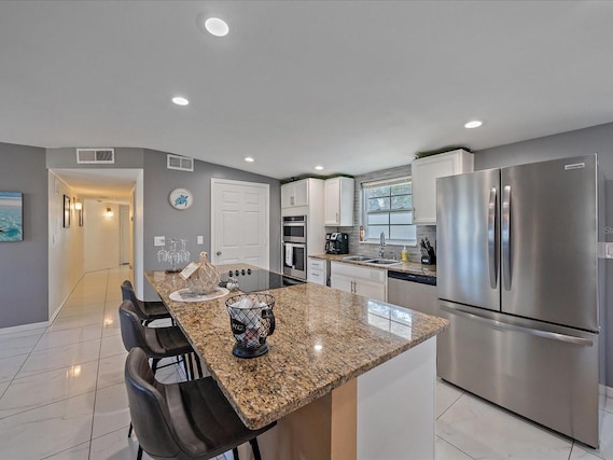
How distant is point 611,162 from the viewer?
7.51 feet

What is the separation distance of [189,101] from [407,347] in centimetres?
242

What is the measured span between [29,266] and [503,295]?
5259mm

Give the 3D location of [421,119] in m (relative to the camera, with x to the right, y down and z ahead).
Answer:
(0.97, -0.94, 2.34)

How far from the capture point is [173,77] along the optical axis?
194 centimetres

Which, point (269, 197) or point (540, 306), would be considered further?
point (269, 197)

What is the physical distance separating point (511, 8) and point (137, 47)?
77.8 inches

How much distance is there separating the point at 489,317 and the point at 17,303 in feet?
17.3

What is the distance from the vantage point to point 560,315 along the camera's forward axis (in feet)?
6.02

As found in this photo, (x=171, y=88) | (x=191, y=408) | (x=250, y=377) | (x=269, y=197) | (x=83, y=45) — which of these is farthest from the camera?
(x=269, y=197)

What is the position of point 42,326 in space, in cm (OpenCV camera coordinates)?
(-350, 128, 355)

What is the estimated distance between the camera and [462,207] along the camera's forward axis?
227cm

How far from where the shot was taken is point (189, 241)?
4.16 meters

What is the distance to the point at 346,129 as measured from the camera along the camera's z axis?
2.69 m

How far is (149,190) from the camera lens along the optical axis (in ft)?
12.6

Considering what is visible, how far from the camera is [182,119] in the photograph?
2.69m

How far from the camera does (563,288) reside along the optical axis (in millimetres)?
1823

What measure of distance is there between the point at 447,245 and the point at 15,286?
5.06 meters

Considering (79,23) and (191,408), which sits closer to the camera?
(191,408)

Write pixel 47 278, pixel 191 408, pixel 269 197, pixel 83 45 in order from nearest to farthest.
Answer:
1. pixel 191 408
2. pixel 83 45
3. pixel 47 278
4. pixel 269 197

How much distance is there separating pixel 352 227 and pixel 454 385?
8.45 ft

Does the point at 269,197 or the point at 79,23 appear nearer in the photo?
the point at 79,23

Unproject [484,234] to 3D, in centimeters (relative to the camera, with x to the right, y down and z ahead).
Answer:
(136, 3, 214)
